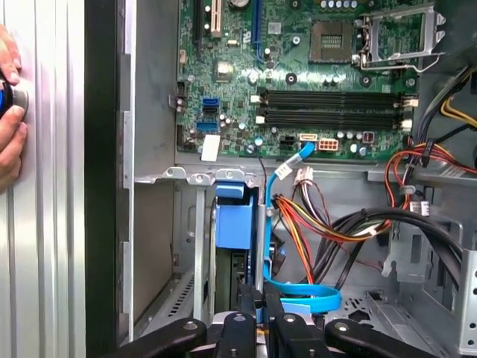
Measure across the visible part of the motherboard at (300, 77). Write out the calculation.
True size ≈ 24.3 cm
Opposite edges: (177, 75), (417, 80)
Apparent size = √((417 - 177)² + (80 - 75)²) = 240 px
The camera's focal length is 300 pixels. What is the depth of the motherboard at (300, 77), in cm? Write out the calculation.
Depth = focal length × true size / apparent size = 300 × 24.3 / 240 = 30.4 cm
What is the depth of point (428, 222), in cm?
22.5
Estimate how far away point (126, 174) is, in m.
0.17
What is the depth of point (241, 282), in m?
0.18
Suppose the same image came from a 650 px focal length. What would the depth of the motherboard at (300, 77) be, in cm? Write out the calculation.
Depth = focal length × true size / apparent size = 650 × 24.3 / 240 = 65.8 cm
